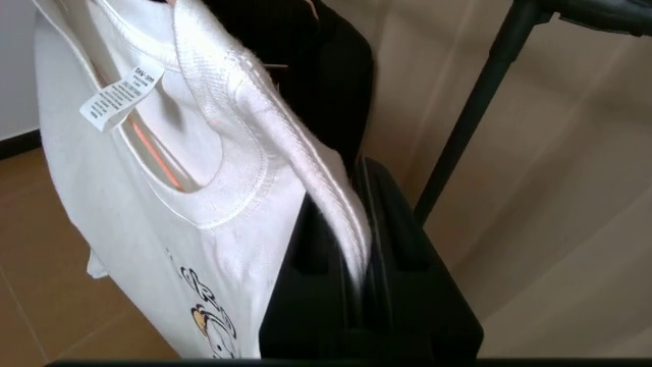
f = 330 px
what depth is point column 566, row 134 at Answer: 48.8 cm
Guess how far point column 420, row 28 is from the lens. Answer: 57.8 cm
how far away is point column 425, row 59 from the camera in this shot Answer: 59.9 cm
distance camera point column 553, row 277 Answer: 61.3 cm
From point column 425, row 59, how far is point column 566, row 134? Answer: 25.9 cm
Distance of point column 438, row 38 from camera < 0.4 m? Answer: no
